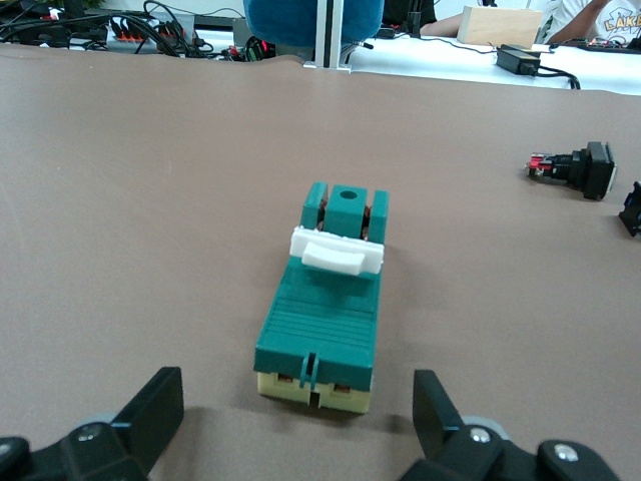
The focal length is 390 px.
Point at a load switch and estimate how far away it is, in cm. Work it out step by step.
Location: (323, 300)
Edge pixels: (278, 289), (379, 303)
Size in the image = sqrt((379 - 278)^2 + (303 - 289)^2) = 102 px
Physical size ≈ 4.2 cm
Depth = focal length * physical size / size in the image = 390 * 4.2 / 102 = 16.1 cm
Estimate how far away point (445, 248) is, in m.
0.246
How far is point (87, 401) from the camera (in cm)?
14.8
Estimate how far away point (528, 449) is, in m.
0.141
